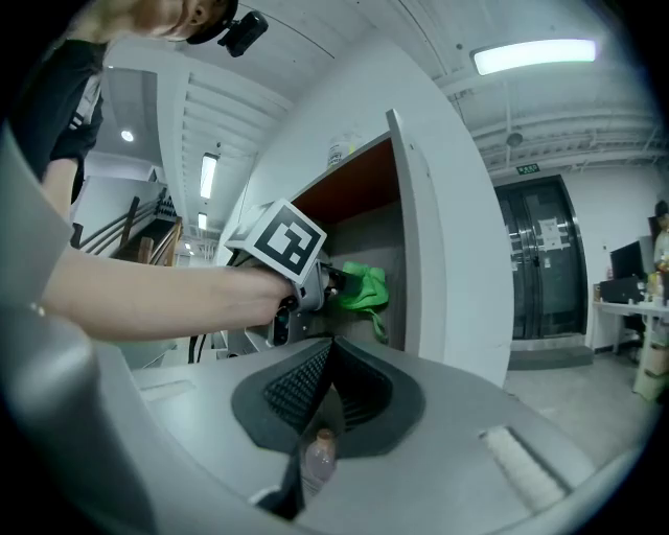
depth from camera for pixel x=241, y=316
a. 5.0 inches b. 10.7 inches

a

Can you tell if pixel x=206, y=204 is more than 220 inches away from the camera?
a. No b. Yes

a

Looking at this photo, would you say pixel x=324, y=216 is nearer to the camera than pixel x=254, y=180?
a. No b. Yes

b

